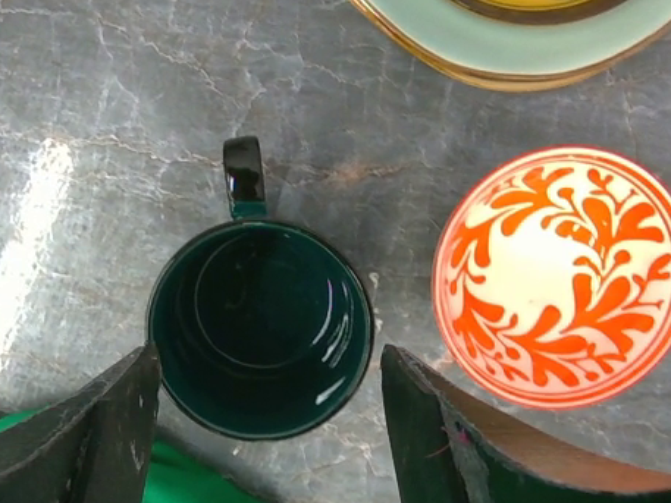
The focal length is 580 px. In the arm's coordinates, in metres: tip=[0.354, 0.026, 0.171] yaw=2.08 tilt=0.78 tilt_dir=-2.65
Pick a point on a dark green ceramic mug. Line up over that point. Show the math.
Dark green ceramic mug: pixel (259, 317)
Spot straight below the gripper: (269, 297)
Gap right in the image: about -0.005 m
Gap up in the image: about -0.011 m
Image right, in the arm's axes = (cos(yaw), sin(yaw)) = (cos(2.08), sin(2.08)) = (-0.487, 0.873)
Image up, in the arm's axes = (-sin(yaw), cos(yaw)) = (-0.873, -0.487)
Move = gap right * image right + gap up * image up = -0.005 * (-0.487, 0.873) + (-0.011) * (-0.873, -0.487) = (0.012, 0.001) m
New position = tip + move = (0.354, 0.026) + (0.012, 0.001) = (0.366, 0.027) m
Length of the move = sqrt(0.012^2 + 0.001^2) = 0.012 m
Lined up before the move (within 0.02 m)? 0.012 < 0.02, so yes
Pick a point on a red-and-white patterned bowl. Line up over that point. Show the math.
Red-and-white patterned bowl: pixel (566, 258)
Spot straight below the gripper: (269, 297)
Gap right in the image: about 0.150 m
Gap up in the image: about 0.018 m
Image right, in the arm's axes = (cos(yaw), sin(yaw)) = (cos(2.08), sin(2.08)) = (-0.487, 0.873)
Image up, in the arm's axes = (-sin(yaw), cos(yaw)) = (-0.873, -0.487)
Move = gap right * image right + gap up * image up = 0.150 * (-0.487, 0.873) + 0.018 * (-0.873, -0.487) = (-0.089, 0.122) m
New position = tip + move = (0.354, 0.026) + (-0.089, 0.122) = (0.265, 0.148) m
Length of the move = sqrt((-0.089)^2 + 0.122^2) = 0.151 m
Lined up before the move (within 0.02 m)? 0.151 >= 0.02, so no
